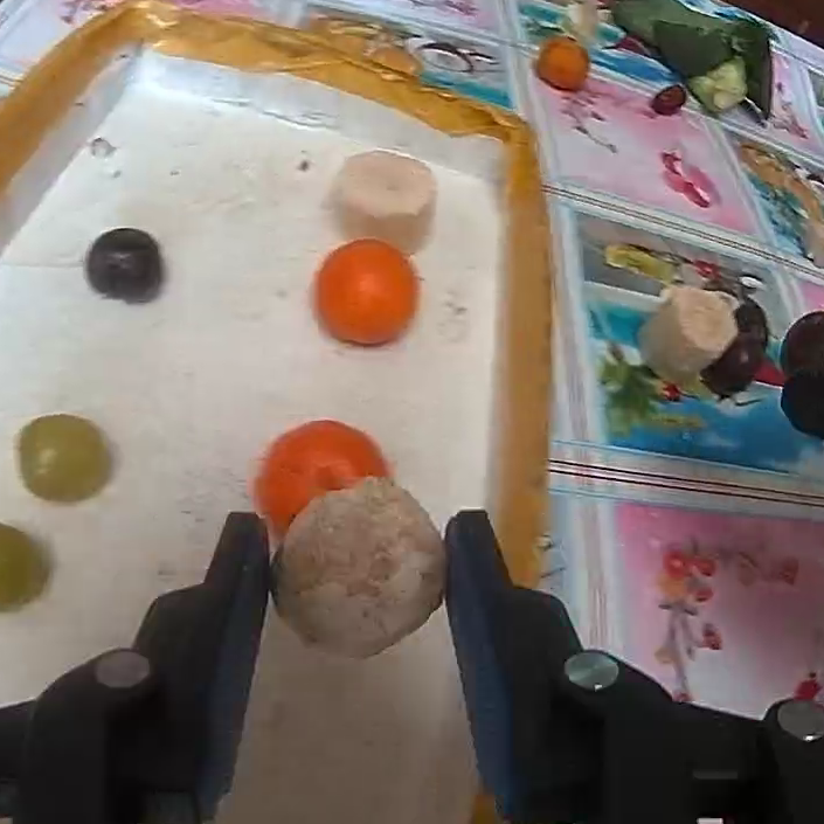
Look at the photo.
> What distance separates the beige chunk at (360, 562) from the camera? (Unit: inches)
4.3 inches
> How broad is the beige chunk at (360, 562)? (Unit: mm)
29 millimetres
